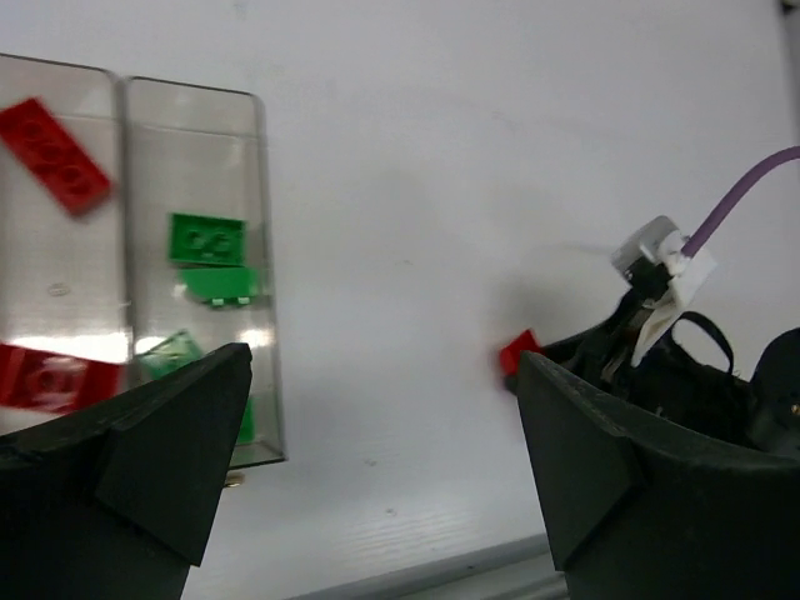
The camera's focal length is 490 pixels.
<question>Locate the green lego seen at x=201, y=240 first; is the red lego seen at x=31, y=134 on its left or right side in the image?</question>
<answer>left</answer>
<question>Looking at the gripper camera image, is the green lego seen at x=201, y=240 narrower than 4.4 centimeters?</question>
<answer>yes</answer>
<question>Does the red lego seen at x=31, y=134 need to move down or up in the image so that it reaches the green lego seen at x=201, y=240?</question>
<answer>down</answer>
